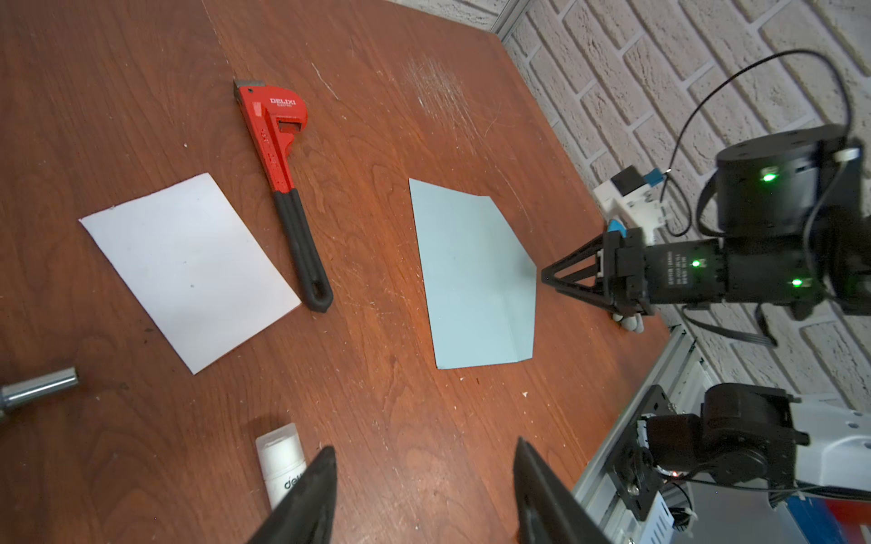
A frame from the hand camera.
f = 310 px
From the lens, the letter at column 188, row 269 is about 23 cm away.
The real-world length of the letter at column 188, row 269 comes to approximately 13 cm.
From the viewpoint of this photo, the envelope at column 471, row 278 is 38 cm away.
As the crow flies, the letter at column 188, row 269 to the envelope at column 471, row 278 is 27 cm.
